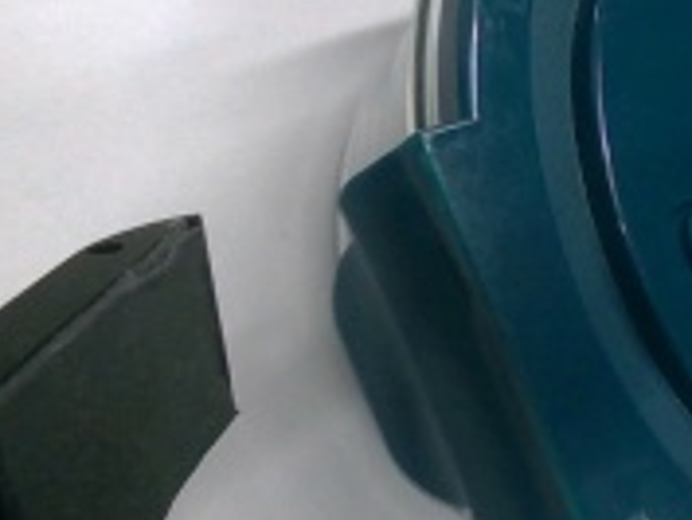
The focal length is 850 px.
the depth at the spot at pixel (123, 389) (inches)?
3.2 inches.
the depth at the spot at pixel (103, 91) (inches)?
6.0 inches.
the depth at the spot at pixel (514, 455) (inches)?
3.7 inches.
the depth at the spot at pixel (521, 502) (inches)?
3.7 inches.
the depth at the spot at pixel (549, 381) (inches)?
3.7 inches.
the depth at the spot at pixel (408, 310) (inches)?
4.1 inches.
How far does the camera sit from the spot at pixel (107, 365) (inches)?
3.1 inches.
